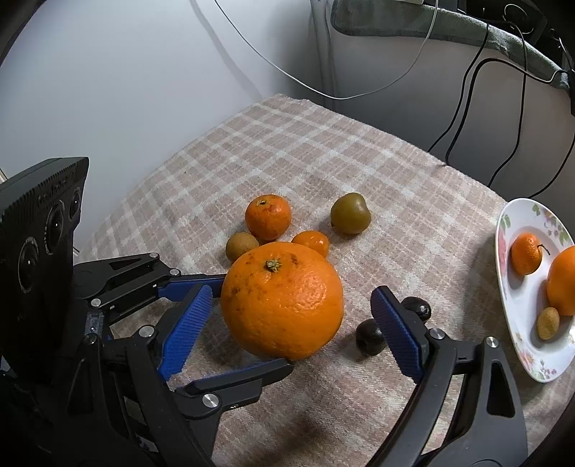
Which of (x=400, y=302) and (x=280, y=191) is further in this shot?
(x=280, y=191)

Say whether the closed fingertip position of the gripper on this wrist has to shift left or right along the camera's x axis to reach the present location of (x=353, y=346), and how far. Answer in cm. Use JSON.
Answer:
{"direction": "right", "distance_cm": 4.2}

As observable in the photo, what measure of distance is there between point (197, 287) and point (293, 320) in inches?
1.99

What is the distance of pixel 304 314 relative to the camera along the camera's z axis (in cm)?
9.9

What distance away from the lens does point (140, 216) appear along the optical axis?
0.235 meters

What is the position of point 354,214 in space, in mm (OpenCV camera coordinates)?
(49, -9, 162)

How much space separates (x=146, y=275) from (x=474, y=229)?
0.277 metres

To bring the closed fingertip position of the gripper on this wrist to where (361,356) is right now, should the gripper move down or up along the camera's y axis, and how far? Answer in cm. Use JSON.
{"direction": "down", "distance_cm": 4.9}

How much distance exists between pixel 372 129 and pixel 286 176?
14.0 cm

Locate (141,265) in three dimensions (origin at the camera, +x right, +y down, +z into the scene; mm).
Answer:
(-106, 27, 131)

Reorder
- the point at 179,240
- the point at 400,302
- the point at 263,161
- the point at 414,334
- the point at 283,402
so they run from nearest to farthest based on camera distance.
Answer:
the point at 414,334 < the point at 283,402 < the point at 400,302 < the point at 179,240 < the point at 263,161

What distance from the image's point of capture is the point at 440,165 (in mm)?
208

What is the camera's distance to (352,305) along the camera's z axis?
14.6 centimetres

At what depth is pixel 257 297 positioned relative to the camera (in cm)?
10.3

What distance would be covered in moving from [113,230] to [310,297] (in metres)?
0.280

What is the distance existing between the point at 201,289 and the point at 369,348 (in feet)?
0.340

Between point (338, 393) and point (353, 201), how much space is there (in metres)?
0.139

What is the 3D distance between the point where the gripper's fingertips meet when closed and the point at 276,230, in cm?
5.8

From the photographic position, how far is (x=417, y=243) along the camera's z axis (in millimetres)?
163

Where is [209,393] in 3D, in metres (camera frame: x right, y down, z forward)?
(-0.033, 0.070, 0.069)

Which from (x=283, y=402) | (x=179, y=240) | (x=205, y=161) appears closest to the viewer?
(x=283, y=402)

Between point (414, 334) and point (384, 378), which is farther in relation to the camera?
point (384, 378)

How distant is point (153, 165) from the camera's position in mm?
296

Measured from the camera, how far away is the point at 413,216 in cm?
17.8

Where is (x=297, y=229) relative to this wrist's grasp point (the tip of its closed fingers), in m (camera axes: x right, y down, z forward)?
(0.006, -0.035, 0.062)

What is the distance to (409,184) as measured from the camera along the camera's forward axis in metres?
0.199
